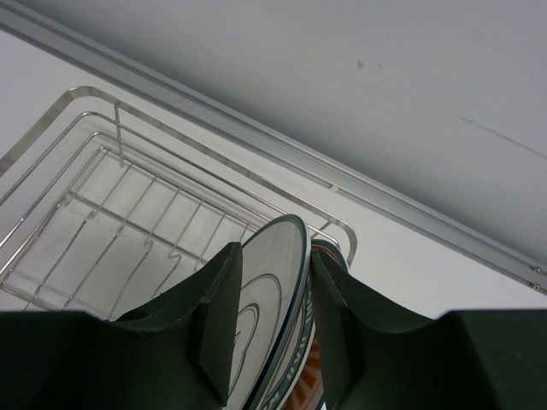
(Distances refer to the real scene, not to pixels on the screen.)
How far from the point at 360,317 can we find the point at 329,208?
15.41 inches

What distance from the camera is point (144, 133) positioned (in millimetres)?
421

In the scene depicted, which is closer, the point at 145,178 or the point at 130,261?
the point at 130,261

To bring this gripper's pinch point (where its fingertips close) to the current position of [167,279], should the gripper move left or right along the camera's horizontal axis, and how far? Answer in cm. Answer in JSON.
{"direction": "left", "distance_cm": 12.2}

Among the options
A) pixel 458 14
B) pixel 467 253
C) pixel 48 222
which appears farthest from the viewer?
pixel 467 253

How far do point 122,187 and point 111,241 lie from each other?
6.6 cm

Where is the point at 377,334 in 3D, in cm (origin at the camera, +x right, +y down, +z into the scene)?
(1.6, 2.0, 5.4)

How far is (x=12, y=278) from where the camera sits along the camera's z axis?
0.336 m

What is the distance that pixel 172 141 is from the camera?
0.428 m

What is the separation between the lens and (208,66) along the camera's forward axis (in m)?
0.433

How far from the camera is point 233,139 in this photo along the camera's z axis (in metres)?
0.462

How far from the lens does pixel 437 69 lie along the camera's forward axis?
1.108 ft

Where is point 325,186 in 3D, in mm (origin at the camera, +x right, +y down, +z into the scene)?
(65, -33, 485)

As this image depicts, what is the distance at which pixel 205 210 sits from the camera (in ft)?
1.348

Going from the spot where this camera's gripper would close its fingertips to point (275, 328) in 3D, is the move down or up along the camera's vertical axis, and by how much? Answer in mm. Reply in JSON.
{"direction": "down", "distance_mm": 29}

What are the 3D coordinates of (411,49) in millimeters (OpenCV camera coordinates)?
(130, -157, 328)

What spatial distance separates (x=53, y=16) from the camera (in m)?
0.440

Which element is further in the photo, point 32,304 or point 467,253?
point 467,253

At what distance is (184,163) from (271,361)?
1.095 ft

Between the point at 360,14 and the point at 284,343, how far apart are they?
30.7 centimetres

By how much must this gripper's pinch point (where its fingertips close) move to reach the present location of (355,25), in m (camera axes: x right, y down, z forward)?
(0.077, -0.201, 0.176)

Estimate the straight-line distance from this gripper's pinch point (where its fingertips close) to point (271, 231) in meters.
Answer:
0.049

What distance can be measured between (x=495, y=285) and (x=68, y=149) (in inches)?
23.81

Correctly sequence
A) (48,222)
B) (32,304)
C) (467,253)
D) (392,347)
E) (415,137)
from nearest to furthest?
(392,347) < (32,304) < (48,222) < (415,137) < (467,253)

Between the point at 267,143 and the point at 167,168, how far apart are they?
0.143m

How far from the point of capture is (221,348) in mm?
104

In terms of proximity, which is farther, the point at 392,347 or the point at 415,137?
the point at 415,137
